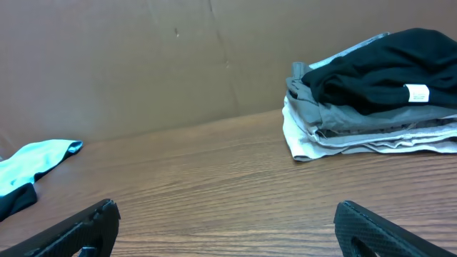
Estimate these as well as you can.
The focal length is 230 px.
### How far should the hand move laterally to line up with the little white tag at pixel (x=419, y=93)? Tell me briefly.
29.0 cm to the right or so.

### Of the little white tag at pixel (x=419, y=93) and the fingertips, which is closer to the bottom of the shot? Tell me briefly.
The fingertips are nearer the bottom of the shot than the little white tag at pixel (x=419, y=93).

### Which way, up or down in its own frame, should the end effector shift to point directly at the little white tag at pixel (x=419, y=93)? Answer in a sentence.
Go down.

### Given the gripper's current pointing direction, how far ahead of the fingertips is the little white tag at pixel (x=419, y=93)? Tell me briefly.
About 26.7 cm along the axis.

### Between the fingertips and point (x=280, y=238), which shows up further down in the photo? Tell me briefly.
Point (x=280, y=238) is further down in the photo.

